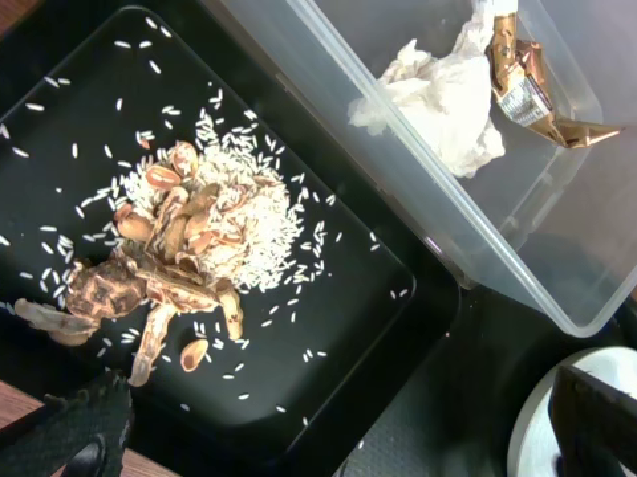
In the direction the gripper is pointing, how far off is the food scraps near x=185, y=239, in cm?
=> About 13.9 cm.
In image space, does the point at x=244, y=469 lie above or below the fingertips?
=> In the picture, the point at x=244, y=469 is below the fingertips.
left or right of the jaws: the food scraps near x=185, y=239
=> Hmm, left.
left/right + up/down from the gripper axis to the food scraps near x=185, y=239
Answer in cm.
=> Go 8.6 cm to the left and 3.0 cm down.
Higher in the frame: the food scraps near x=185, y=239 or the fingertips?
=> In the frame, the food scraps near x=185, y=239 appears higher than the fingertips.
